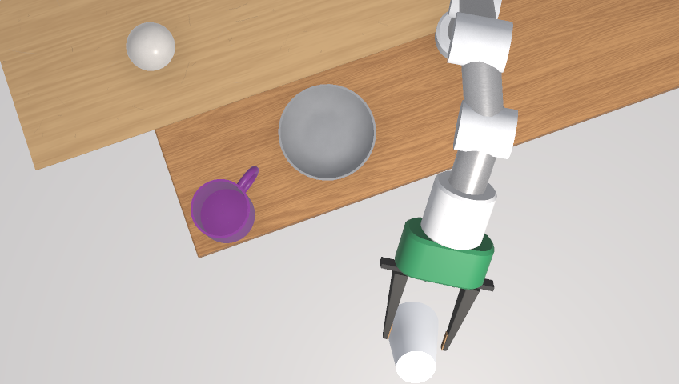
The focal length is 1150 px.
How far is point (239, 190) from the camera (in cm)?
153.0
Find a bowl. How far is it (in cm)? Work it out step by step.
Pixel: (327, 132)
Opposite edges: (279, 132), (375, 132)
Size in pixels = 375 - 279 = 96 px
Real size ≈ 13.3 cm
Distance from the camera = focal length × real size / size in pixels = 1150 × 13.3 / 96 = 159.3 cm
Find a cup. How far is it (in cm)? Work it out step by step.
Pixel: (414, 342)
Opposite edges: (389, 340), (436, 343)
Size in pixels = √((436 - 389)² + (343 - 340)²) = 47 px
Real size ≈ 5.7 cm
Distance from the camera = focal length × real size / size in pixels = 1150 × 5.7 / 47 = 139.5 cm
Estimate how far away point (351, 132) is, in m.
1.599
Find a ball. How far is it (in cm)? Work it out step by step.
Pixel: (150, 46)
Opposite edges: (126, 46), (174, 46)
Size in pixels = 174 - 126 = 48 px
Real size ≈ 6.5 cm
Distance from the camera = focal length × real size / size in pixels = 1150 × 6.5 / 48 = 155.7 cm
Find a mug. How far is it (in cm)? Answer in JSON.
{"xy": [224, 208], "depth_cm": 158.7}
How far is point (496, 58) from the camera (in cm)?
119.9
